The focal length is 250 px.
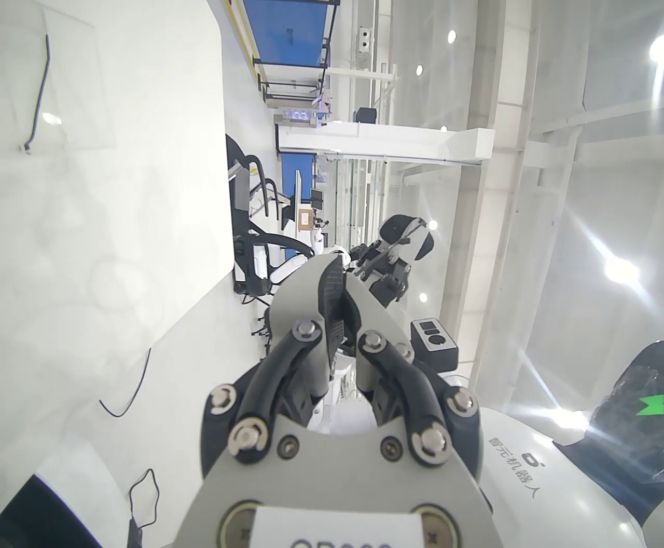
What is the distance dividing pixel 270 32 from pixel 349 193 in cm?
360.2

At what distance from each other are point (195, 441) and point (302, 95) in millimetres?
4808

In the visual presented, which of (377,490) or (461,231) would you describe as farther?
(461,231)

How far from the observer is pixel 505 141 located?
12.056 feet

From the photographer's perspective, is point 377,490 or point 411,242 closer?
point 377,490

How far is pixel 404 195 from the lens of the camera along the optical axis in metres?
5.857

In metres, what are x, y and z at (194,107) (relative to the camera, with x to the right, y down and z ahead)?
(-0.267, -0.310, 0.442)

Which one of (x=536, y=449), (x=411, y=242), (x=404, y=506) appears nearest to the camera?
(x=404, y=506)

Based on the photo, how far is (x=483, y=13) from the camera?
3.570 metres

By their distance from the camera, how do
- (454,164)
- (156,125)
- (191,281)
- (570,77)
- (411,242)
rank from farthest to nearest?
1. (454,164)
2. (570,77)
3. (191,281)
4. (156,125)
5. (411,242)

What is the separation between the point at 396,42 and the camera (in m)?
4.543

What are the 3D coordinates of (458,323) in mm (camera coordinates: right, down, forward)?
(2287, 930, 4704)

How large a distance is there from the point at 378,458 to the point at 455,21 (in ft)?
19.629

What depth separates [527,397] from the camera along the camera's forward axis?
3.672 m

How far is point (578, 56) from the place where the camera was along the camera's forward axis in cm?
269.8

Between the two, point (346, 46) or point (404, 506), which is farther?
point (346, 46)

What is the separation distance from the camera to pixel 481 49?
375.1 centimetres

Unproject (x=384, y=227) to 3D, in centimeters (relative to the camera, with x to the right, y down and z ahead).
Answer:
(4.8, -4.9, 25.8)

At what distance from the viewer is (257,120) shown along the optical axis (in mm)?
3591

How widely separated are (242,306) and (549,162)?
4.525 metres

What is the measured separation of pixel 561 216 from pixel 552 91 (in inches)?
70.18

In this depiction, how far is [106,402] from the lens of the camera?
90.2cm

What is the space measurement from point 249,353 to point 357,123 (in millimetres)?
3885
